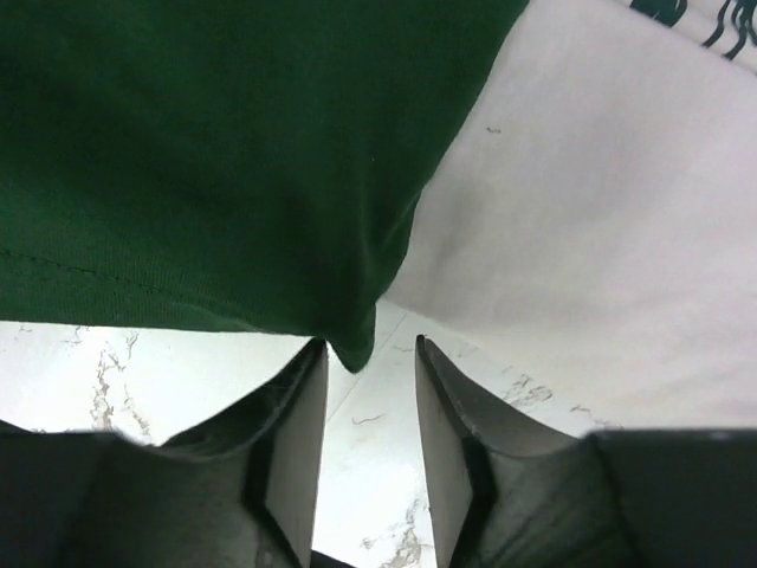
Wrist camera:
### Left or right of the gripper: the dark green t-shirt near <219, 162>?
left

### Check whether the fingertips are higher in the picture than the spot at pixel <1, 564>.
yes

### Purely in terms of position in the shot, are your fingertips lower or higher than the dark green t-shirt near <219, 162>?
lower

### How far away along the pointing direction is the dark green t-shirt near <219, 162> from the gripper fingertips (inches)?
0.9

